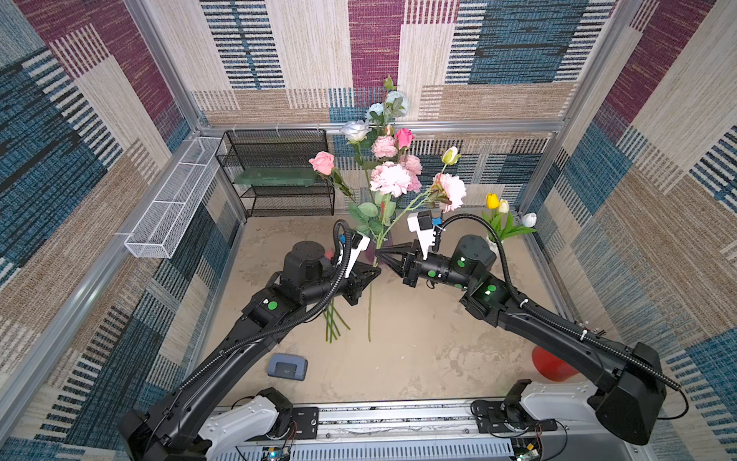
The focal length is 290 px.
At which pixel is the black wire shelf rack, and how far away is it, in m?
(273, 169), 1.089 m
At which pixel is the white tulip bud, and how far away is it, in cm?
(529, 219), 78.3 cm
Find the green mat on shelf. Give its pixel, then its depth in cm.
(256, 175), 99.5 cm
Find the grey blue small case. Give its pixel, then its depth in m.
(289, 366), 0.822 m
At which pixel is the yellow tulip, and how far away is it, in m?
(492, 202), 0.833 m
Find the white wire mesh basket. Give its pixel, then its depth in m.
(184, 185), 0.832 m
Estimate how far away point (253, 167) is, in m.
1.072
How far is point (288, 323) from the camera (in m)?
0.484
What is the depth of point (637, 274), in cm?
73.3
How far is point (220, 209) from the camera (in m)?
1.110
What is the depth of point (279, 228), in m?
1.183
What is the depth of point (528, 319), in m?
0.499
